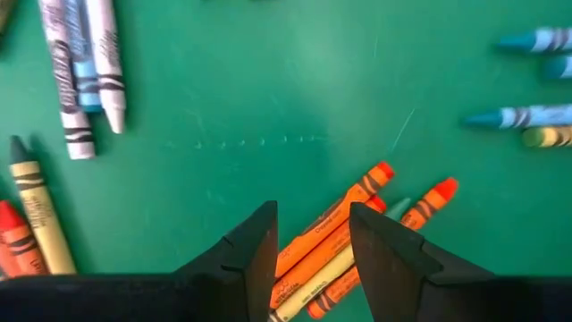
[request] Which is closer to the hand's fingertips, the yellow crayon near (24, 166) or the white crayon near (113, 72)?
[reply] the white crayon
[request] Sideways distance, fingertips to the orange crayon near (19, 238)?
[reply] 13.0 centimetres to the left
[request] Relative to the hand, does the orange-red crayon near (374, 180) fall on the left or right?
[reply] right
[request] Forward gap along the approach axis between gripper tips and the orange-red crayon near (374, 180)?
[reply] ~1.9 centimetres
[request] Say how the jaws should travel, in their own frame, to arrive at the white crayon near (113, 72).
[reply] 8.2 centimetres to the left; 5.0 centimetres up; 2.6 centimetres forward
